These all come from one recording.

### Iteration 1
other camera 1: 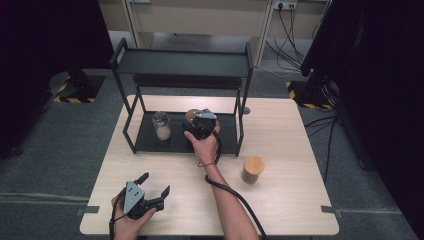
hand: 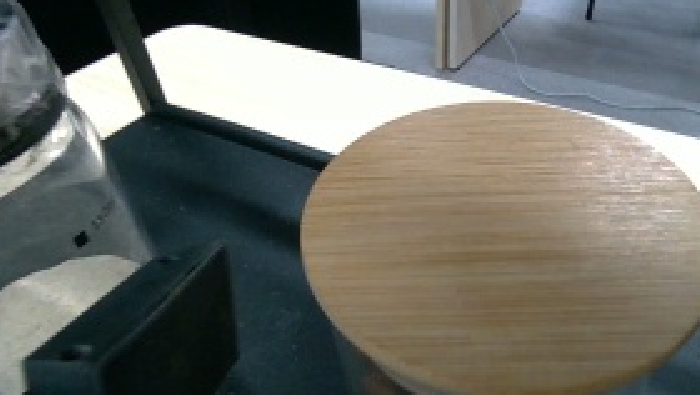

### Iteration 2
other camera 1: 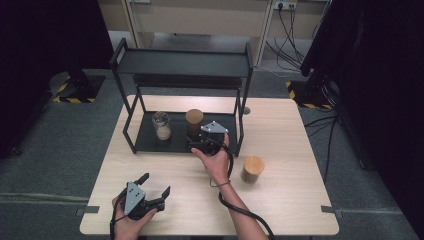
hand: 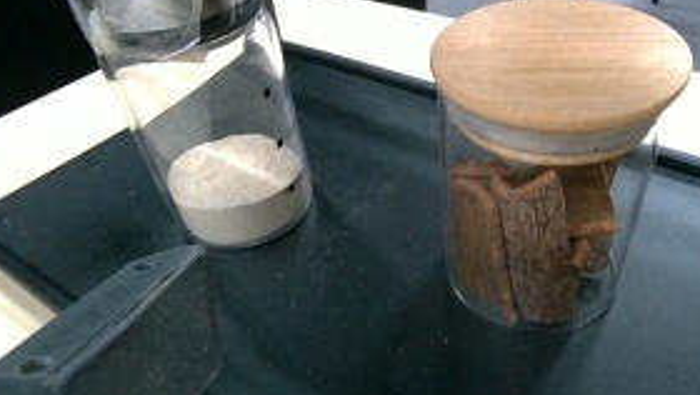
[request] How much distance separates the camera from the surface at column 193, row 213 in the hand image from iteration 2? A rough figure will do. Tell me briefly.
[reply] Approximately 22 centimetres.
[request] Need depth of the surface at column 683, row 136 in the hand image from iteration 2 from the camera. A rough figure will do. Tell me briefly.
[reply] Roughly 26 centimetres.
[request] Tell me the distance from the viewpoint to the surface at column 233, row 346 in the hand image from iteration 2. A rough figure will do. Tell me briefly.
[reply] About 19 centimetres.
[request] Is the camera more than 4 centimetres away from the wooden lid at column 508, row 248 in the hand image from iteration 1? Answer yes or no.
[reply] Yes
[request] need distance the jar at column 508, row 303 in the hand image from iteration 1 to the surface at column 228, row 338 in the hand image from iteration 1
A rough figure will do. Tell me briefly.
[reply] That's roughly 5 centimetres.
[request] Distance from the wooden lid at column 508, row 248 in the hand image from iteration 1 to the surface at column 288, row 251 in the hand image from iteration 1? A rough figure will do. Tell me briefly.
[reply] roughly 14 centimetres
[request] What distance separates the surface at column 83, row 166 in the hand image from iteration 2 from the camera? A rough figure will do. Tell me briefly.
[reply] I'd say 28 centimetres.
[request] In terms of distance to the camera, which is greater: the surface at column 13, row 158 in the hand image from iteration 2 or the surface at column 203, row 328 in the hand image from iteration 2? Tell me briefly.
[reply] The surface at column 13, row 158 in the hand image from iteration 2 sits farther back.
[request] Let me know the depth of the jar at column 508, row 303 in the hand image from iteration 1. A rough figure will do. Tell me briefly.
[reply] Roughly 7 centimetres from the viewpoint.
